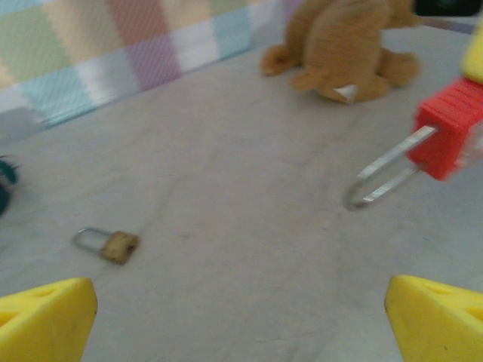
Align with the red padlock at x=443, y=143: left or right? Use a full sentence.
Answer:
Relative to the end effector, the red padlock at x=443, y=143 falls on the right.
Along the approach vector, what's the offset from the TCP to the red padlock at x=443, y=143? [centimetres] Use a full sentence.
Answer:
The gripper's remaining advance to be level with the red padlock at x=443, y=143 is 4.7 cm.
